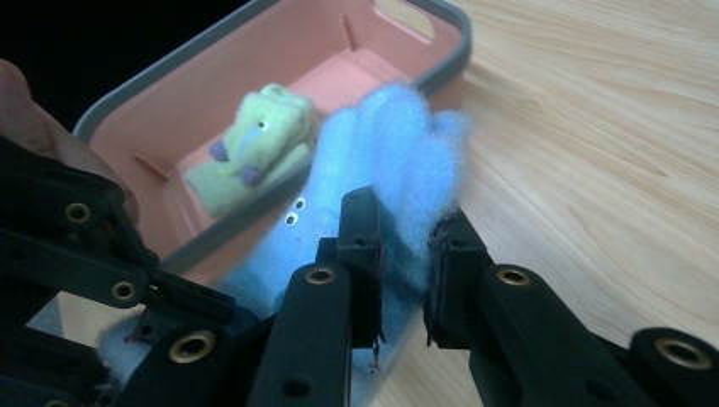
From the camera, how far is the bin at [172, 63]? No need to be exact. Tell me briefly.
Around 306 millimeters.
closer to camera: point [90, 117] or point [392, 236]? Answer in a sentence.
Point [392, 236] is closer.
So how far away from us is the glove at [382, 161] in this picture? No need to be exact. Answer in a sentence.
I'd estimate 88 millimeters.
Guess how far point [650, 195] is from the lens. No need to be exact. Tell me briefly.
Somewhere near 232 millimeters.
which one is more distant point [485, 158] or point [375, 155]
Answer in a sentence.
Point [485, 158] is deeper.
